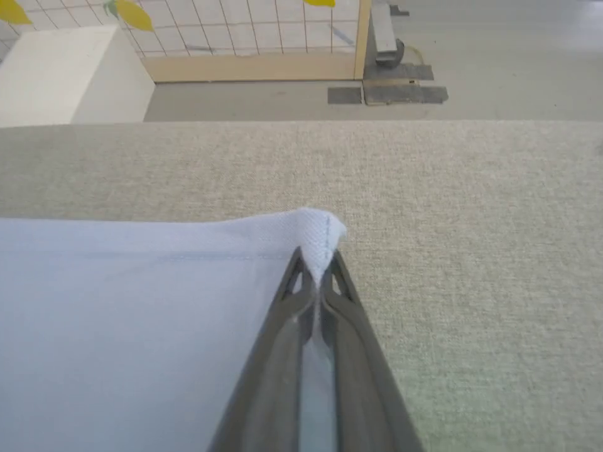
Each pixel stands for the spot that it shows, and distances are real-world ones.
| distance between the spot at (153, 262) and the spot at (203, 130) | 86 mm |
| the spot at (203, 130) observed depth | 184 mm |
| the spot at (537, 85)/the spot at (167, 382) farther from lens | The spot at (537, 85) |
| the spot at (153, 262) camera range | 142 mm |
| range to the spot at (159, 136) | 183 mm |
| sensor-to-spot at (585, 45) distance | 683 mm |
